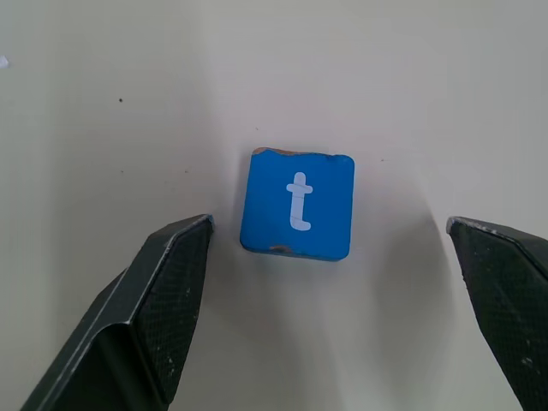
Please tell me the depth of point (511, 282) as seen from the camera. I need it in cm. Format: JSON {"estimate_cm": 7.1}
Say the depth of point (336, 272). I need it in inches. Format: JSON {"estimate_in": 4.0}
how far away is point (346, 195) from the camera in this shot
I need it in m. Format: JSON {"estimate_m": 0.098}
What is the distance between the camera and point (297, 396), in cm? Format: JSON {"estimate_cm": 9.1}
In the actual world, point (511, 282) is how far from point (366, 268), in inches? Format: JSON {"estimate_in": 1.5}
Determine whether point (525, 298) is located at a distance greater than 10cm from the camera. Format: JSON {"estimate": false}
